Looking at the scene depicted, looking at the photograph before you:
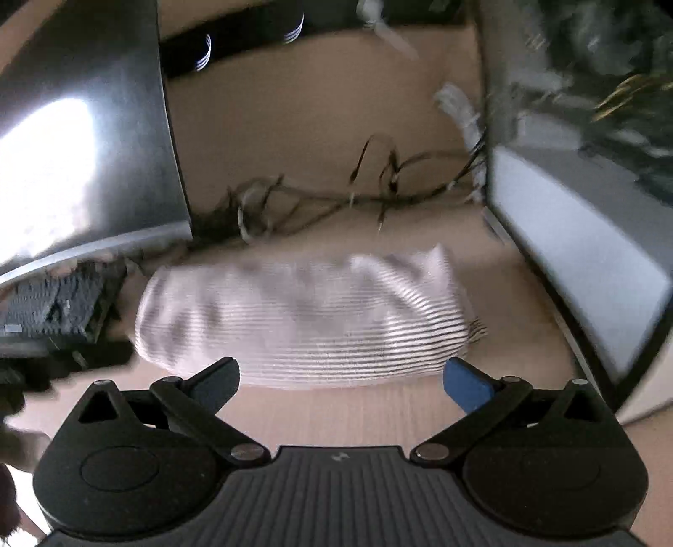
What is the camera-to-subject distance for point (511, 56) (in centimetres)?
23.7

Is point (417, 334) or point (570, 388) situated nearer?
point (570, 388)

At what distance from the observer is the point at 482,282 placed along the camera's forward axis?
0.324 m

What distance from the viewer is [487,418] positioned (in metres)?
0.067

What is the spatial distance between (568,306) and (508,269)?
0.113 metres

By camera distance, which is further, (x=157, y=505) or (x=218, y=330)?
(x=218, y=330)

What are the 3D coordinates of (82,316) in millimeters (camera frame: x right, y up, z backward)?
(-354, -40, -321)

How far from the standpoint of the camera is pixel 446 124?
1.377 feet

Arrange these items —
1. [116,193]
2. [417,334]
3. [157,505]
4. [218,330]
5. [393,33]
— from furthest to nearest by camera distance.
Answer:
[393,33], [116,193], [218,330], [417,334], [157,505]

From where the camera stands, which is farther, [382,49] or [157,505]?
[382,49]

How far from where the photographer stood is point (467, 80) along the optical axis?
375mm

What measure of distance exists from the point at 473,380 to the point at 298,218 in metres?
0.453

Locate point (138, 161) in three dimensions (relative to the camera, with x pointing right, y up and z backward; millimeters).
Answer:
(-225, 139, -276)

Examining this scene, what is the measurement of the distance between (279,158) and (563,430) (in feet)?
1.653

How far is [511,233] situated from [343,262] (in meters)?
0.220

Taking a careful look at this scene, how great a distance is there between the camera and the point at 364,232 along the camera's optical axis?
0.448 metres

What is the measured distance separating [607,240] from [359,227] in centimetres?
34.7

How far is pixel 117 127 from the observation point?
25.5 cm

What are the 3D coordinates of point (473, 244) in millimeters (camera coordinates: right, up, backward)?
(175, 56, -388)

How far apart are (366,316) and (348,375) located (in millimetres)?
45

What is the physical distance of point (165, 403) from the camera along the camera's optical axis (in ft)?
0.236

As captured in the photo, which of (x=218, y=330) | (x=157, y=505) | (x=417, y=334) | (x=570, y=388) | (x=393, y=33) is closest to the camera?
(x=157, y=505)

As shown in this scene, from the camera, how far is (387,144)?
44.0cm
